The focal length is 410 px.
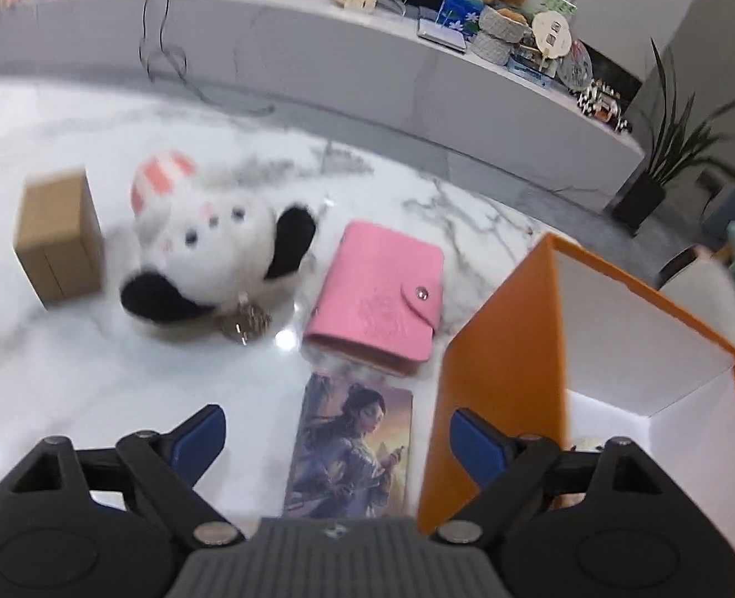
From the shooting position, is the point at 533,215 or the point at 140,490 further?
the point at 533,215

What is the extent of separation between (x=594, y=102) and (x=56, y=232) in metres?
1.39

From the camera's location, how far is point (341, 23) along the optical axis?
0.95m

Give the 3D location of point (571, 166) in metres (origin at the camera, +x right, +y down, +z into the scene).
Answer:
(0.663, -0.429, 1.186)

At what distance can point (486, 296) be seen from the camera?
31.7 cm

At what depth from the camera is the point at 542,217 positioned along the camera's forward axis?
117.2 cm

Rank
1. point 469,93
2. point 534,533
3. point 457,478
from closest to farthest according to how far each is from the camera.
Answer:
point 534,533
point 457,478
point 469,93

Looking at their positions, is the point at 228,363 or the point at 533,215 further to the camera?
the point at 533,215

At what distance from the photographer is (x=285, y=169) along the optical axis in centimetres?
33.7

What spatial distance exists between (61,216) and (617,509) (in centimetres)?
26.0

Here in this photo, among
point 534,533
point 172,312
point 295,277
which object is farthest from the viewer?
point 295,277

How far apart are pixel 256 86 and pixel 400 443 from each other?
121.7cm

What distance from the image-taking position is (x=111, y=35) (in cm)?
94.2

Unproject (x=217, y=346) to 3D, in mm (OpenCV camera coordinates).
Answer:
(-87, 27, 230)

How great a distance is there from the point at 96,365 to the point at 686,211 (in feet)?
6.93

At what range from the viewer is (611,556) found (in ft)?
0.15

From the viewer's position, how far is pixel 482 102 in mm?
1084

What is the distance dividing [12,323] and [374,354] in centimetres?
23.7

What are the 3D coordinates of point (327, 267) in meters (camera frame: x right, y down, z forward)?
(-0.028, -0.022, 0.287)

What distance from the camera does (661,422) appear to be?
0.895 ft

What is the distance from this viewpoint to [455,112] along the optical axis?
112.4cm

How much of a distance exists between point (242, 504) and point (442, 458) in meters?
0.10

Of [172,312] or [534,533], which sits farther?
[172,312]
